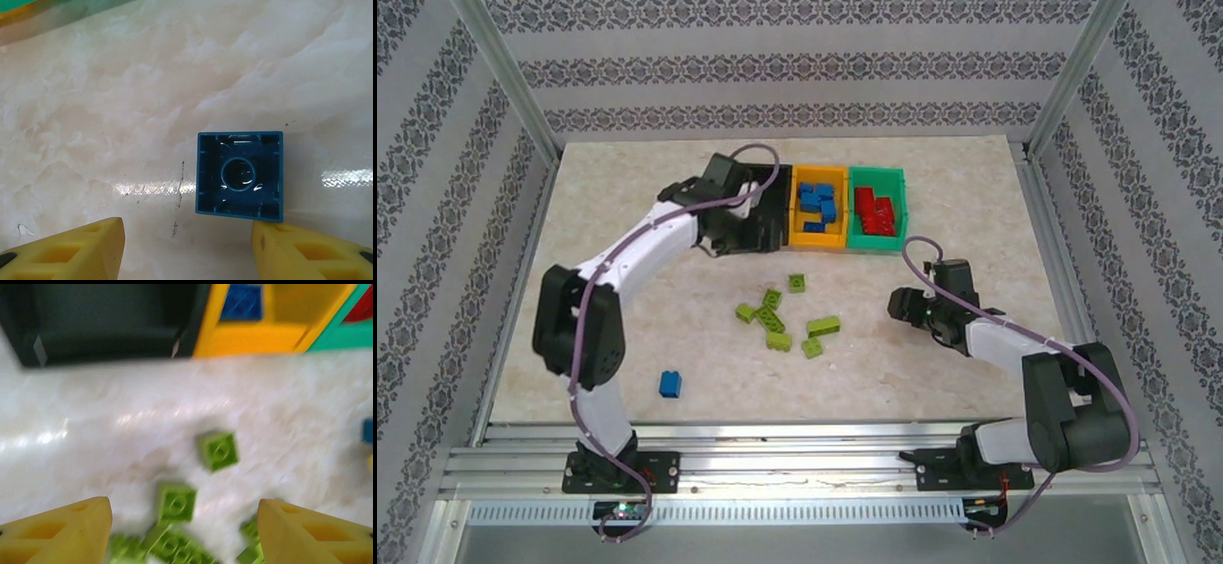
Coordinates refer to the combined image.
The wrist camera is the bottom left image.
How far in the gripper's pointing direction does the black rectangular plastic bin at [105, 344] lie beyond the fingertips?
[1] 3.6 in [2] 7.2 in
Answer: 1
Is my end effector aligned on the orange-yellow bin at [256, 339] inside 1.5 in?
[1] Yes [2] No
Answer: 2
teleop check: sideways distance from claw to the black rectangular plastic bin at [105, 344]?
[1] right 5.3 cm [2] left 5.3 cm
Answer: 2
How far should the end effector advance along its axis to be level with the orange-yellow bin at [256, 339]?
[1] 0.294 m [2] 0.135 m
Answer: 2
